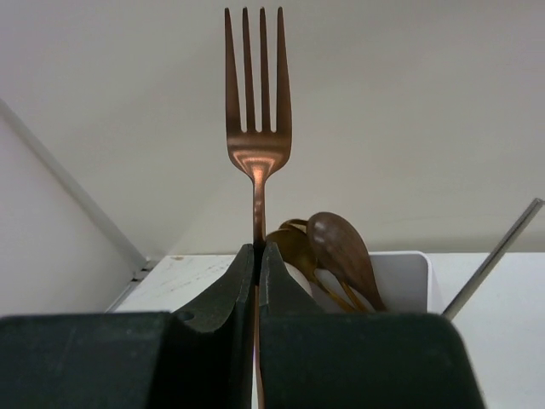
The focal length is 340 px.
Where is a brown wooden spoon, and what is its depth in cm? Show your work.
Location: (337, 244)
Endpoints: (313, 215), (381, 298)
Span in pixels = √((381 − 313)² + (298 − 215)²) = 107 px
Real span ≈ 6.9 cm
Distance = focal length × real span ÷ span in pixels = 340 × 6.9 ÷ 107 = 21.9 cm
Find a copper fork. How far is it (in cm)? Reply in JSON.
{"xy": [258, 152], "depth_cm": 13.0}
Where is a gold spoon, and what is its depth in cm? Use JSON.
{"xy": [295, 251], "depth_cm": 22.1}
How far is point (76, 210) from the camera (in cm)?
70.7
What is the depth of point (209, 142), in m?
0.432
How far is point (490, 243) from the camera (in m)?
0.346
